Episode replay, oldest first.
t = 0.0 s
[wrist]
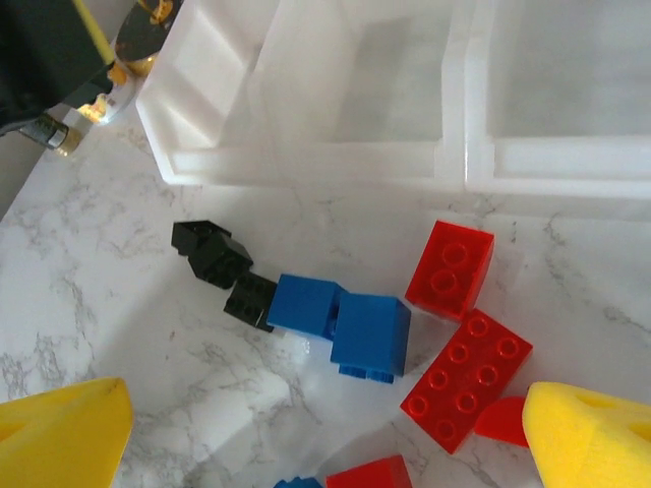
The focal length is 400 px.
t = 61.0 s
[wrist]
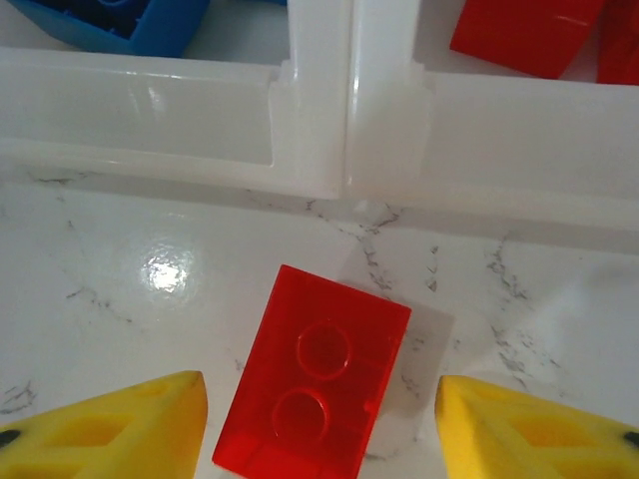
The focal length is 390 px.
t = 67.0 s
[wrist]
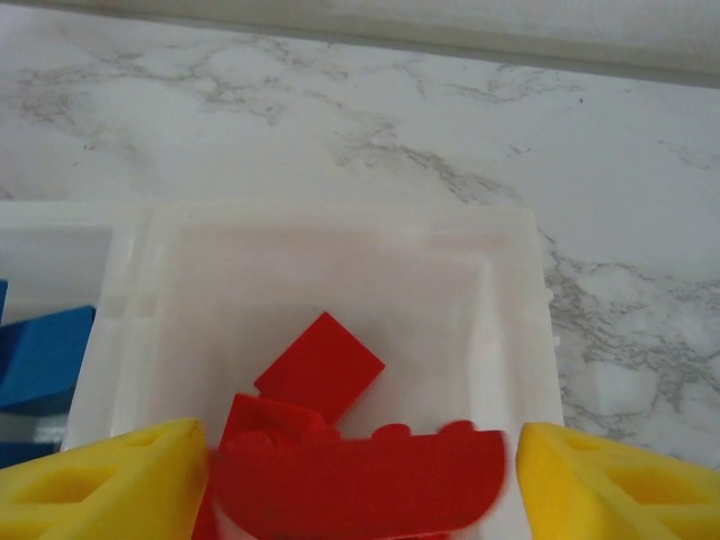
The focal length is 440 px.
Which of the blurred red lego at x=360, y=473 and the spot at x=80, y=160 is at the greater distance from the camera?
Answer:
the spot at x=80, y=160
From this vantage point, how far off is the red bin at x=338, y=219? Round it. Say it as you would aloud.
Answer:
fourteen centimetres
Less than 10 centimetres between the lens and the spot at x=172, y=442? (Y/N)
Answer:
Y
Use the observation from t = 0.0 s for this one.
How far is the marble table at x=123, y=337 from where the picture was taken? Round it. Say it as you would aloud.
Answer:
thirty-three centimetres
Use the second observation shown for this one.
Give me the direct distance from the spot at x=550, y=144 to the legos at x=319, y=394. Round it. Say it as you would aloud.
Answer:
seven centimetres
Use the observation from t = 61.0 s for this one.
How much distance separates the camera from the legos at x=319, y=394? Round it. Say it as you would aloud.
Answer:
nine centimetres
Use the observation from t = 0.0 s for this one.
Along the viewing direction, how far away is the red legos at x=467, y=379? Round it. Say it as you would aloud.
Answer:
nineteen centimetres
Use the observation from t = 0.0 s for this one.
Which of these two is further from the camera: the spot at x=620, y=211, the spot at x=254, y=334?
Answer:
the spot at x=254, y=334
